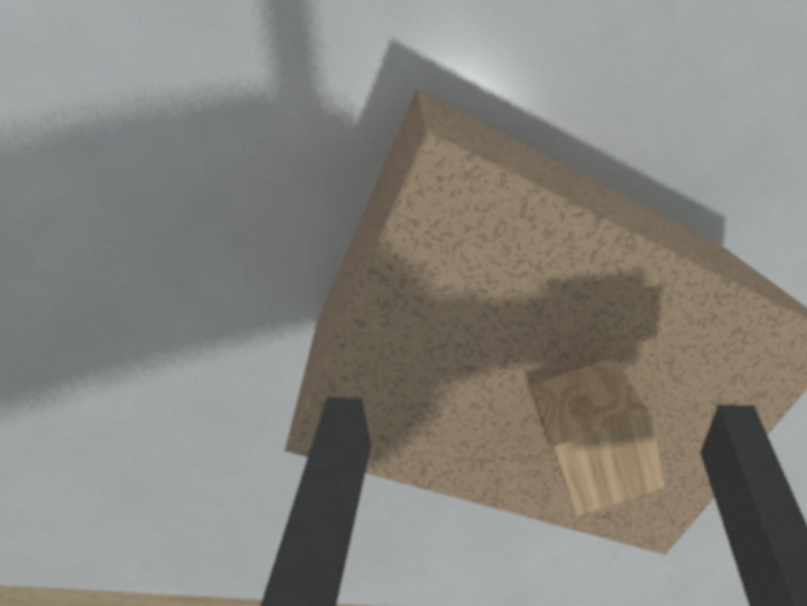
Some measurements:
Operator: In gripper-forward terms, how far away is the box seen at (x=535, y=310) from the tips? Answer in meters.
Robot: 0.039 m
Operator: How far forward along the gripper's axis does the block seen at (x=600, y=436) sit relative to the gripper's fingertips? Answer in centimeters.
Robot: 0.8 cm
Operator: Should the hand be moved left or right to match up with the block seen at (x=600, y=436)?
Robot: right
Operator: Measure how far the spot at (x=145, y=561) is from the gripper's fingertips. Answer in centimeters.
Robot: 27.1 cm
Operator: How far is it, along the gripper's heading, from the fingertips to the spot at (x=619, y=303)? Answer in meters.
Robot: 0.043 m
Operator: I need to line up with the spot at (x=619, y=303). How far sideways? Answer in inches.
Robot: right: 1.0 in
